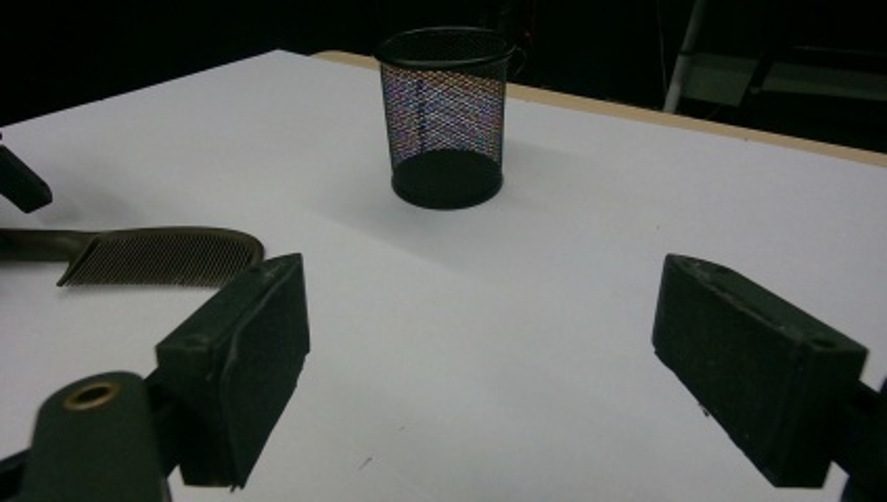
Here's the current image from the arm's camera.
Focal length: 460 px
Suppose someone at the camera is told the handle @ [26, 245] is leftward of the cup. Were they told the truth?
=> yes
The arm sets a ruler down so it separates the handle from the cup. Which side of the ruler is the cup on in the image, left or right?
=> right
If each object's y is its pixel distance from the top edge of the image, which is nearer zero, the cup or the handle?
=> the cup
